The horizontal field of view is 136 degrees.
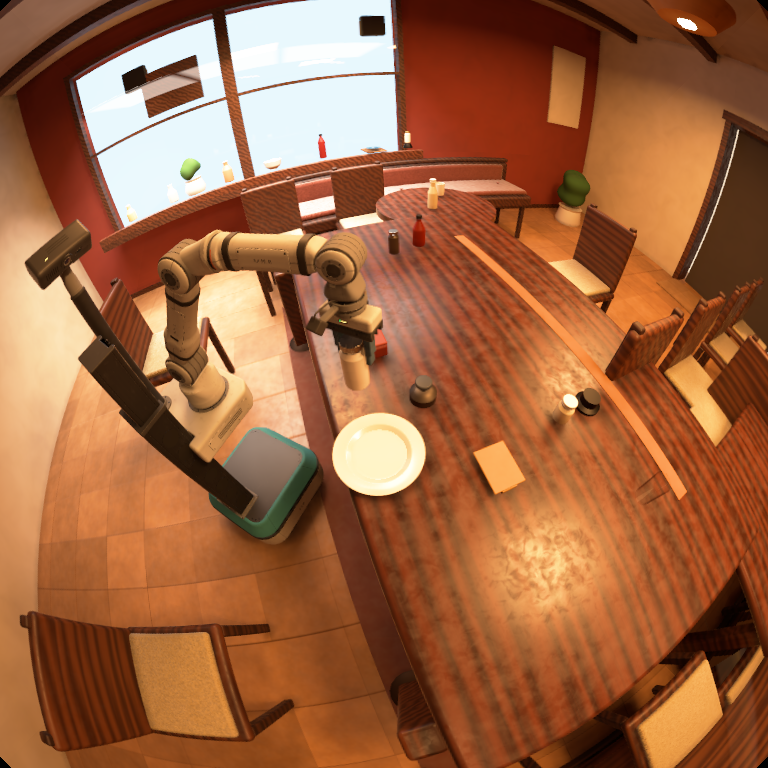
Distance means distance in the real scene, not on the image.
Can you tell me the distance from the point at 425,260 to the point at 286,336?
1291mm

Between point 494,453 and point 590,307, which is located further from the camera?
point 590,307

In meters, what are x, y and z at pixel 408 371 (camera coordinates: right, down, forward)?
(0.082, -0.042, 1.082)

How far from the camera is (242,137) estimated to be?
2.31m

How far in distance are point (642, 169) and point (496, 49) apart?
8.099 ft

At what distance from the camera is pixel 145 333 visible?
1.58m

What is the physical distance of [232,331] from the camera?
8.088 feet

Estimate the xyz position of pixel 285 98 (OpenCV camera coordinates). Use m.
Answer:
(-1.012, -2.934, 2.284)

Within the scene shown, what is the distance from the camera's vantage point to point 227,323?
2541 millimetres

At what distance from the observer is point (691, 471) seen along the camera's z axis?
2.415ft

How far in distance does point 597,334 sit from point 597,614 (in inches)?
42.51

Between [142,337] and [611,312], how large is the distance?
12.094ft

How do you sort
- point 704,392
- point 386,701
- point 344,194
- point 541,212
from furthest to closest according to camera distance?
point 541,212, point 344,194, point 704,392, point 386,701

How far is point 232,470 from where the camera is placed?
139.6 centimetres

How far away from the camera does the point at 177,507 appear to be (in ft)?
5.01

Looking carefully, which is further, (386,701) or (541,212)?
(541,212)

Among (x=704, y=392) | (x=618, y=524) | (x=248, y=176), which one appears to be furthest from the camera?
(x=248, y=176)

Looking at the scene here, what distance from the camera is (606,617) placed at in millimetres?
533

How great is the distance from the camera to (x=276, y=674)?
99.2 cm

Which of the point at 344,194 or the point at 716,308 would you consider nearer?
the point at 716,308

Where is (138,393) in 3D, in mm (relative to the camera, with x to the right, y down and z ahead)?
(-642, 25, 674)

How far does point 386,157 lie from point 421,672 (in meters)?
3.60

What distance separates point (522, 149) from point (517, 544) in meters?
4.66
